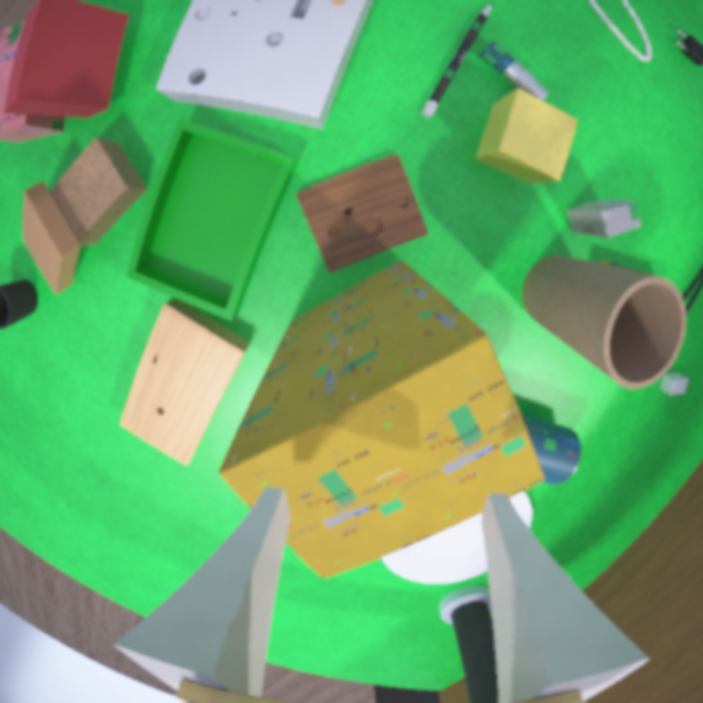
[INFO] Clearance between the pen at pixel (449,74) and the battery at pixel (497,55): 10 mm
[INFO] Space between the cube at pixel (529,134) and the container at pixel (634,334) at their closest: 70 mm
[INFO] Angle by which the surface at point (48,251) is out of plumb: 57°
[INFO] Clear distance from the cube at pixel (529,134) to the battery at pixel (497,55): 15 mm
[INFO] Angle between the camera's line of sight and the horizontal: 70°
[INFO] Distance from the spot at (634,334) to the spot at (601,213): 106 mm
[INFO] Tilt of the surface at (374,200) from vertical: 90°
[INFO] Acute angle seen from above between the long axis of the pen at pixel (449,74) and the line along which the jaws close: 64°
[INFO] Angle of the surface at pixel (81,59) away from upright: 28°
